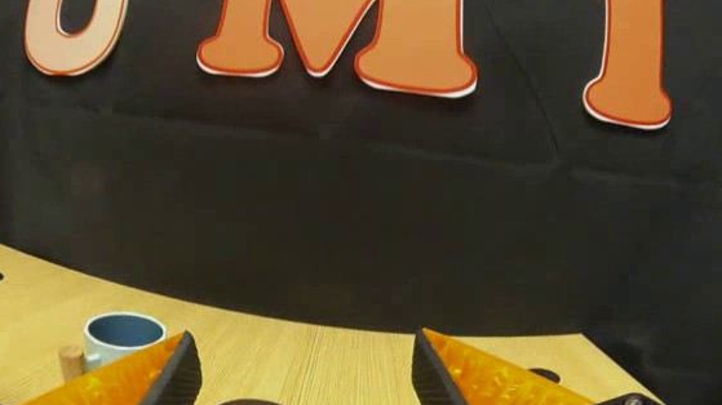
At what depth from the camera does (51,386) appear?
10.88 inches

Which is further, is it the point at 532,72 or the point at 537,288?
the point at 537,288

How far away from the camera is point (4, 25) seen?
473 mm

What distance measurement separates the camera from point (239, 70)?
1.549ft

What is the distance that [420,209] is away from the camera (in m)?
0.501

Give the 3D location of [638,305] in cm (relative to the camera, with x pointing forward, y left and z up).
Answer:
(51.8, -43.7, -19.1)

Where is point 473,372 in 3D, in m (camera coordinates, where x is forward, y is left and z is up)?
(0.120, -0.037, -0.062)

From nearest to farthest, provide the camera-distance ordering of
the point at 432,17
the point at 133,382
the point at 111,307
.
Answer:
the point at 133,382
the point at 432,17
the point at 111,307

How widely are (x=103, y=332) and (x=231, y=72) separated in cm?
37.0

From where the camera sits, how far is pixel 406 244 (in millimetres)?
515

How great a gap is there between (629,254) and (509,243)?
198 millimetres

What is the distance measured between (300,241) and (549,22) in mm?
443

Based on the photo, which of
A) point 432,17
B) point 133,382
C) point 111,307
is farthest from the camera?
point 111,307

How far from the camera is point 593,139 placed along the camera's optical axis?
45.4 cm

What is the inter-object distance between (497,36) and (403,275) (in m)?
0.352

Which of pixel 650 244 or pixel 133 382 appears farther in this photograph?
pixel 650 244

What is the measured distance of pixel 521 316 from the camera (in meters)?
0.535

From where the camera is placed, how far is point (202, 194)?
519 millimetres

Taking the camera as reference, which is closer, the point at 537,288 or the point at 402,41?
the point at 402,41

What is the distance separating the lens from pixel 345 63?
1.511ft

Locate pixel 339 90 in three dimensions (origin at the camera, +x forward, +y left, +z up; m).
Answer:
(0.470, 0.024, 0.148)

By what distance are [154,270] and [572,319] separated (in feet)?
2.046

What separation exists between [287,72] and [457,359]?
43.2 cm
